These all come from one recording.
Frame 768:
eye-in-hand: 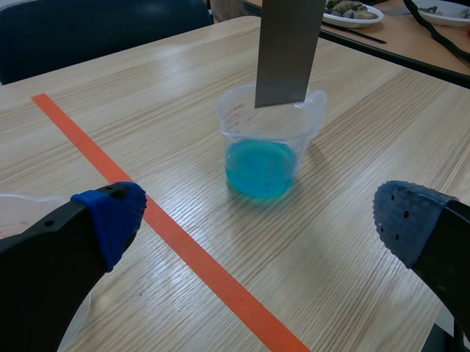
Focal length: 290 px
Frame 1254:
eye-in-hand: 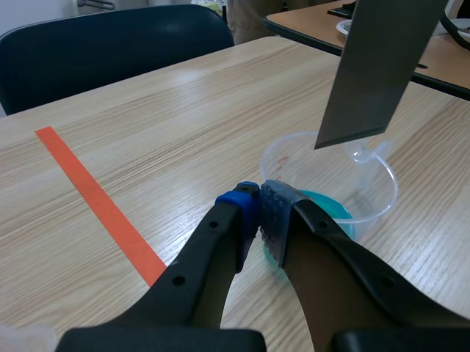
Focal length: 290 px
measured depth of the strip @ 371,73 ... 11.6 centimeters
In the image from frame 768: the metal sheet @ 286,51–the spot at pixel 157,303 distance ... 24.1 centimeters
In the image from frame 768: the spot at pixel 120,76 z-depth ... 46.8 centimeters
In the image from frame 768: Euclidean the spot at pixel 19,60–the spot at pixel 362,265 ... 58.2 centimeters
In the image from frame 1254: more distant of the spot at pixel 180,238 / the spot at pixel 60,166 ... the spot at pixel 60,166
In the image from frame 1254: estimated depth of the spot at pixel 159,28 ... 54.5 centimeters
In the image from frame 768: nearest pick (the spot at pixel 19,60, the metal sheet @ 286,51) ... the metal sheet @ 286,51
